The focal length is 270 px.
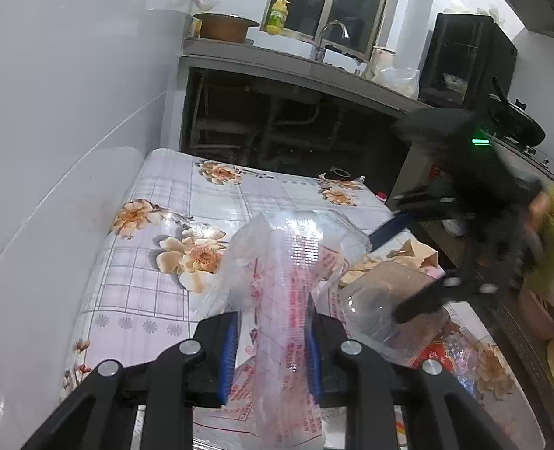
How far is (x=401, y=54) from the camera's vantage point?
4.329 feet

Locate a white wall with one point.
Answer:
[47,113]

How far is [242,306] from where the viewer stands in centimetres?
10.1

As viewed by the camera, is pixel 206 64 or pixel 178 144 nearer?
pixel 206 64

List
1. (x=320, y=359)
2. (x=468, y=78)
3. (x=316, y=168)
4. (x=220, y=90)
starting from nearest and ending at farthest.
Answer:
(x=320, y=359) < (x=468, y=78) < (x=220, y=90) < (x=316, y=168)

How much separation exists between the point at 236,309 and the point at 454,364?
0.845ft

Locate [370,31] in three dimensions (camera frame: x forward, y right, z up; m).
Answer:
(1.428, 0.664, 1.343)

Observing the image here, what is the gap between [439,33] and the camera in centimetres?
103.6

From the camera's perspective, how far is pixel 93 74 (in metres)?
0.199

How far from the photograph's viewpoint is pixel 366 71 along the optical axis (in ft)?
4.584

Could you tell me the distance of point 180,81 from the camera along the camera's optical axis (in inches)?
33.80

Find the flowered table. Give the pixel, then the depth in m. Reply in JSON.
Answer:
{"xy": [160, 271], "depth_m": 0.287}

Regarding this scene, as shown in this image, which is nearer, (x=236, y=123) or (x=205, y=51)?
(x=205, y=51)

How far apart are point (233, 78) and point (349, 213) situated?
106.8 centimetres

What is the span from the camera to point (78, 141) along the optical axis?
8.08 inches

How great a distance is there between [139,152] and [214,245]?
0.308m

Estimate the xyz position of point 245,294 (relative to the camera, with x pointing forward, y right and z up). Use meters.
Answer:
(0.103, -0.012, -0.027)

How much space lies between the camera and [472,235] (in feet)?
0.504

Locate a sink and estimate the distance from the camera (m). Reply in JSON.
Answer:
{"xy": [309, 65], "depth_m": 0.897}
